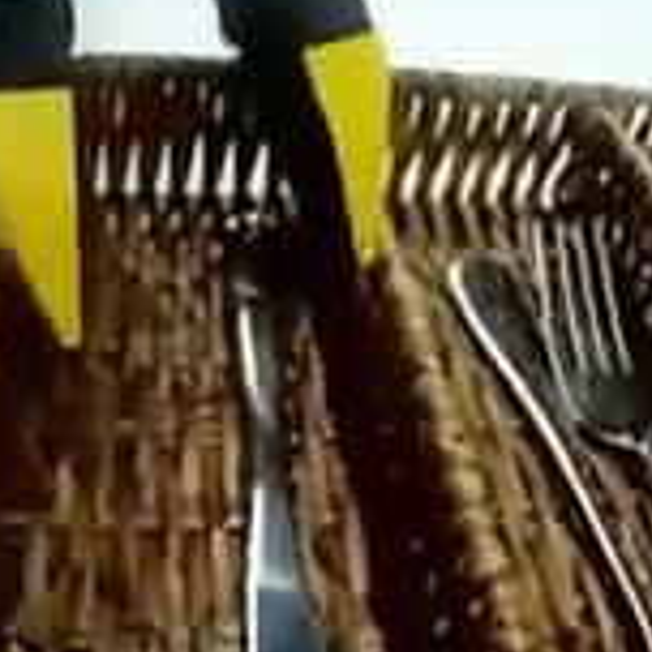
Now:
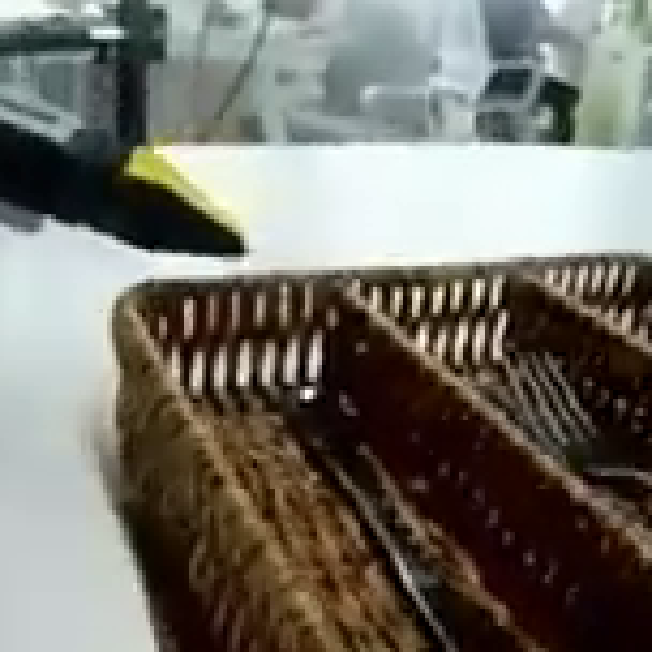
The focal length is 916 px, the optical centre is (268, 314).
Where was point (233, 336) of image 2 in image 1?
[184, 133]
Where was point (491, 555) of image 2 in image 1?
[388, 545]
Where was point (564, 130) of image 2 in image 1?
out of view
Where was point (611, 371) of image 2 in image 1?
out of view
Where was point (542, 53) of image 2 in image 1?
out of view
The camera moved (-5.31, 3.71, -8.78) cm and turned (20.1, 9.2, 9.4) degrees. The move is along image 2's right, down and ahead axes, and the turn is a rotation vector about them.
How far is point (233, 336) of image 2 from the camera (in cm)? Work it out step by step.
Match in image 1: (184, 133)
Lens distortion: small
Without the rotation = (184, 133) rotated by (-20.1, -9.2, -9.4) degrees = (29, 486)
Disparity in x = 29 - 233 = -204 px
Pixels from centre = 29 - 268 = -239 px
Depth = (focal length · move right - pixels from centre · move ahead) / disparity = (916 · (-5.31) - (-239) · (-8.78)) / (-204) = (-4863.96 - 2098.42) / (-204) = -6962.38 / (-204) = 34.1 cm
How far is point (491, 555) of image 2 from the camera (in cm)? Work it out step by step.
Match in image 1: (388, 545)
Lens distortion: too large to triangulate
Depth ≈ 24.5 cm
